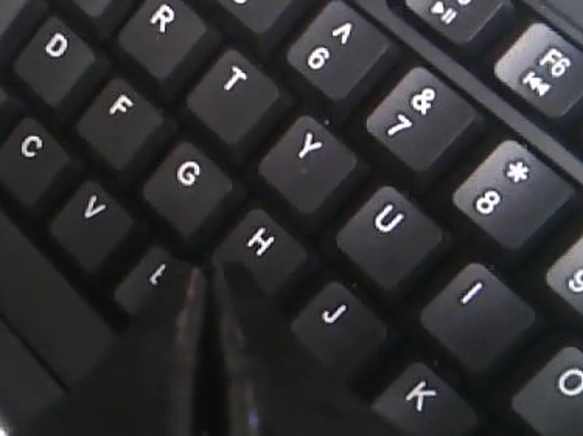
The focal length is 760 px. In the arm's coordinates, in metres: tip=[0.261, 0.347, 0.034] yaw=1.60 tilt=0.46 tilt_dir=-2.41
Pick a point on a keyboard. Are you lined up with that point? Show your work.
Keyboard: at (170, 22)
Where the gripper would land: (245, 325)
Offset right in the image ≈ -0.017 m
Offset up in the image ≈ 0.058 m
Image right, in the arm's axes = (cos(yaw), sin(yaw)) = (cos(1.60), sin(1.60)) = (-0.029, 1.000)
Image up, in the arm's axes = (-sin(yaw), cos(yaw)) = (-1.000, -0.029)
Move = offset right · image right + offset up · image up = -0.017 · (-0.029, 1.000) + 0.058 · (-1.000, -0.029) = (-0.058, -0.019) m
Goal = tip + move = (0.261, 0.347) + (-0.058, -0.019) = (0.203, 0.328) m
Length of the move = √((-0.058)² + (-0.019)²) = 0.061 m
Lined up (within 0.02 m)? 0.061 ≥ 0.02, so no
